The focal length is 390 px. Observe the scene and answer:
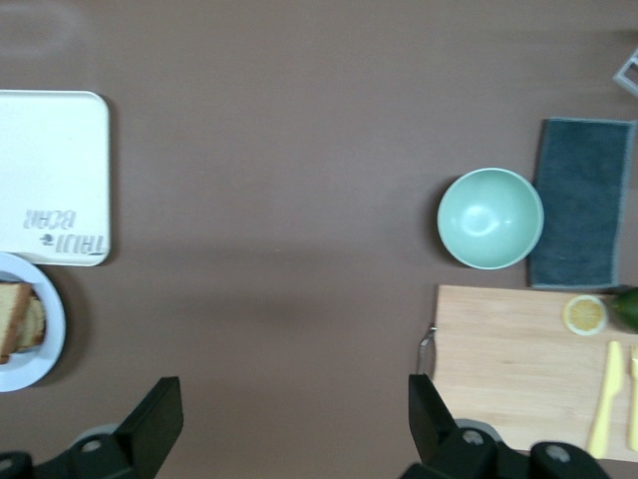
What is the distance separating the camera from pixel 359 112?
557mm

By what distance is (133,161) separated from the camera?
58.9cm

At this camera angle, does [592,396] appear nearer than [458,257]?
No

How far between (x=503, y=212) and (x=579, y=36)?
0.864ft

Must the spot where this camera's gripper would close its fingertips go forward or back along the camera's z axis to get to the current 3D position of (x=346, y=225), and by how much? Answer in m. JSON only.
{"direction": "forward", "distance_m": 0.406}

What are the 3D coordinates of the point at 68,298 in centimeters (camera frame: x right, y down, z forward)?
(-40.6, 9.3, 61.3)

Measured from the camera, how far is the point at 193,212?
1.924 ft

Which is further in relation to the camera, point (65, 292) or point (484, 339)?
point (65, 292)

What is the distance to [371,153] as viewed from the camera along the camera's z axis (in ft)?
1.838

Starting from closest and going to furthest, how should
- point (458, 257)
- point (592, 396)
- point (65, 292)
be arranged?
point (458, 257)
point (592, 396)
point (65, 292)

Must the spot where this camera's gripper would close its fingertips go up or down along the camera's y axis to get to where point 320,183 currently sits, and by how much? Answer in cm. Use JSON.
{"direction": "up", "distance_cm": 14.5}

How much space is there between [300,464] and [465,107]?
59.3 cm

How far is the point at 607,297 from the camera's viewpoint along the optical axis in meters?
0.540

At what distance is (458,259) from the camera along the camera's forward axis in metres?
0.562

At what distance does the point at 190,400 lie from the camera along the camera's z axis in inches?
23.92

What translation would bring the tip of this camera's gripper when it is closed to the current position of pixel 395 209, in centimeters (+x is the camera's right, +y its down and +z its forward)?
(11.8, -10.6, 40.0)

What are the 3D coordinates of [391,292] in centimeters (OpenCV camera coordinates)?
(10.3, 7.7, 57.2)

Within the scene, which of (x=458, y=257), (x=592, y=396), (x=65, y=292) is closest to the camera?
(x=458, y=257)

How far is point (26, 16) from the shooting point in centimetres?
58.6

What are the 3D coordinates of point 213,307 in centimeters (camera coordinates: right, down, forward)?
(-16.6, 10.3, 59.4)

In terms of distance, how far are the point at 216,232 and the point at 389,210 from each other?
0.261 m

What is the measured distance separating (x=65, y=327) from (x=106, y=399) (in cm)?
13.3

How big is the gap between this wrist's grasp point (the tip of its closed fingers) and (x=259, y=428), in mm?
504

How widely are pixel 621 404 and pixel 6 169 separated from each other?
0.992 m

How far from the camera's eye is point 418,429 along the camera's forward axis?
133mm

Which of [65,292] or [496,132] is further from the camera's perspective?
[65,292]

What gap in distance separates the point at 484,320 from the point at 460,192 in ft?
0.622
